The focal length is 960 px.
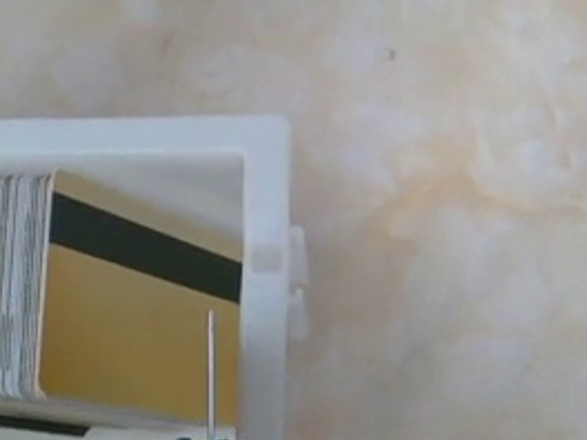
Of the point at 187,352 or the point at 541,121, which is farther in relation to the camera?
the point at 541,121

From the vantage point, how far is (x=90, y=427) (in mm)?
275

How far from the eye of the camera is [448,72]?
1.034ft

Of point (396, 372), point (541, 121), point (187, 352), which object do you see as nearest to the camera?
point (187, 352)

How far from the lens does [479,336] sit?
28.9 cm

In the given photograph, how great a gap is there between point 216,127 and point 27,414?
8.7 centimetres

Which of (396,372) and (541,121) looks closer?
(396,372)

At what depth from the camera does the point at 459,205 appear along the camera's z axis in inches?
11.87

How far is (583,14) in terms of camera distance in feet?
1.047

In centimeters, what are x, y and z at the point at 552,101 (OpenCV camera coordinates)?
(8.1, -3.6, 31.1)

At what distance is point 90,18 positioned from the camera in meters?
0.327

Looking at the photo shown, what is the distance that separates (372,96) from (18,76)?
0.383 ft

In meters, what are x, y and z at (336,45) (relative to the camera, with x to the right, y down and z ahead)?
(0.014, -0.055, 0.320)

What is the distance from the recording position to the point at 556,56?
31.5 cm

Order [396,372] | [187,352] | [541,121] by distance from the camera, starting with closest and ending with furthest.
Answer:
[187,352] < [396,372] < [541,121]

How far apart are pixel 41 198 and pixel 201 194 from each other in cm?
3.9

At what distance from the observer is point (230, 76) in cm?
31.8

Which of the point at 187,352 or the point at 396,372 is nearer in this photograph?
the point at 187,352

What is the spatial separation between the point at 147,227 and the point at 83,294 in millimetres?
26

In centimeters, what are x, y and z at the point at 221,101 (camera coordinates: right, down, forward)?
(-2.4, -3.8, 31.6)

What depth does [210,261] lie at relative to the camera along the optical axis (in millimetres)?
256

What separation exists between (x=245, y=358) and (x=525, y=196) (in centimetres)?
12.7

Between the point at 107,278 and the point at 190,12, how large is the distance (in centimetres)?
12.6
